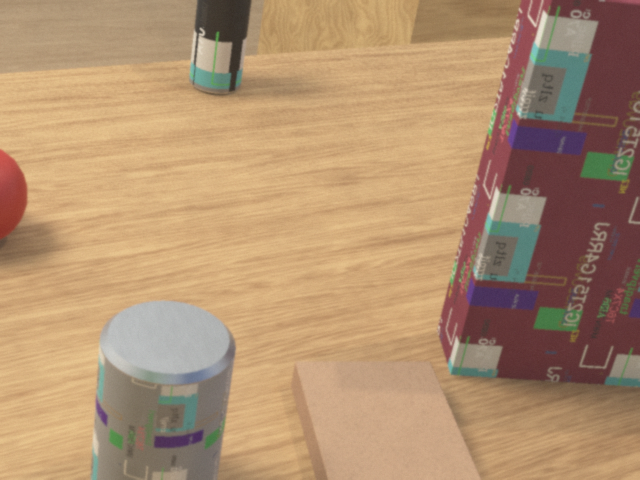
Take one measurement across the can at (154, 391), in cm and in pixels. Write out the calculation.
Actual size ≈ 7.2 cm
Edges: (96, 388), (228, 396)
Apparent size = sqrt((228 - 96)^2 + (396 - 388)^2) = 132 px
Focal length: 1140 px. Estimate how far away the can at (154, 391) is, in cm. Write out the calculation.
Distance = focal length * actual size / apparent size = 1140 * 7.2 / 132 = 62.2 cm
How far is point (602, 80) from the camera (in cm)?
70.3
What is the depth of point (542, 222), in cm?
75.4
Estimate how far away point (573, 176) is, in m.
0.738
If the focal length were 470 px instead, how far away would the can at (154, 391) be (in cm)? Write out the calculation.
Distance = focal length * actual size / apparent size = 470 * 7.2 / 132 = 25.6 cm
